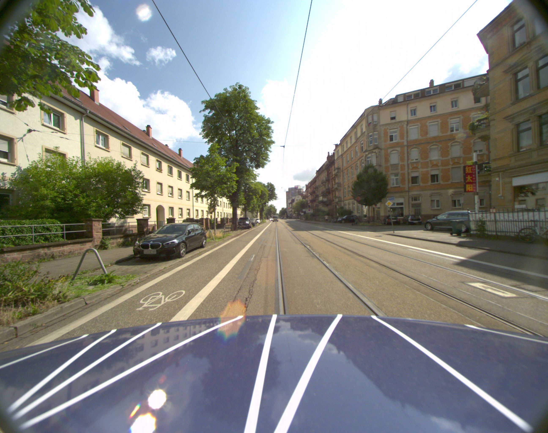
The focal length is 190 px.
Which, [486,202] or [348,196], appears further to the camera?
[348,196]

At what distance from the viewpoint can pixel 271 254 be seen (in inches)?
343

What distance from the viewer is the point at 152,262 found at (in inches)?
317

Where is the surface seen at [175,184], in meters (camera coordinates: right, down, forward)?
(-14.89, -5.16, 28.88)

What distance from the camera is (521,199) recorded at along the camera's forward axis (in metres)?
15.9

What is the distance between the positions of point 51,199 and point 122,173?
4664mm

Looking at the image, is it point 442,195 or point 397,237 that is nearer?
point 397,237

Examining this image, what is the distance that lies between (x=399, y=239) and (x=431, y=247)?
3439 millimetres

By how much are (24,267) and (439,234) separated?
21.2 metres

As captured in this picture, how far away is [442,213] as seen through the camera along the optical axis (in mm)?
30073

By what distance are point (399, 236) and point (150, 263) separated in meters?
14.9

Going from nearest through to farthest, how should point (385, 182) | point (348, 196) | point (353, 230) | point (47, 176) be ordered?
1. point (47, 176)
2. point (353, 230)
3. point (385, 182)
4. point (348, 196)

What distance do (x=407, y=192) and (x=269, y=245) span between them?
1201 inches

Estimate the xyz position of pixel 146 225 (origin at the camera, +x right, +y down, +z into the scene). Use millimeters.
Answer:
(-8835, 435, 13192)

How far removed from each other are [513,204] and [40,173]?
105 feet

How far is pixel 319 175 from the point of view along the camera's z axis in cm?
7282

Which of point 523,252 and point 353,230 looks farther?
point 353,230

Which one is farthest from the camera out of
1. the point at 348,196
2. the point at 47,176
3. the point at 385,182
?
the point at 348,196

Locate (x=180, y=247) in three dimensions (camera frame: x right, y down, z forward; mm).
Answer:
(-3927, 1168, 7949)

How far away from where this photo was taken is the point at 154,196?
935 inches

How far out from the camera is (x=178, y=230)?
10739 mm

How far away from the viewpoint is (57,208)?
10.7 m

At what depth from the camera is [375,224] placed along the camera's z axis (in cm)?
2914
